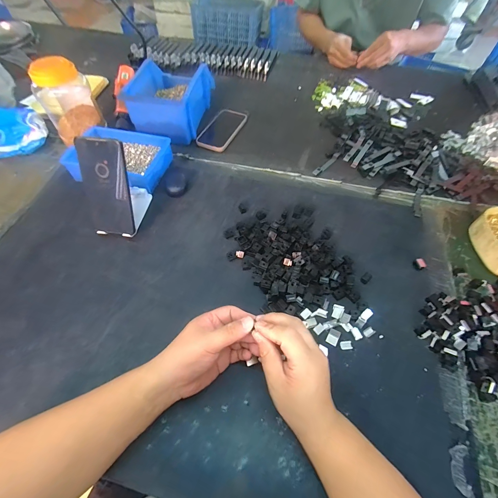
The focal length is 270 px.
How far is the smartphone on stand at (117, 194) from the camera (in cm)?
47.3
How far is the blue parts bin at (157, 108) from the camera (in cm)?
68.8
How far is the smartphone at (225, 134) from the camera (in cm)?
68.9
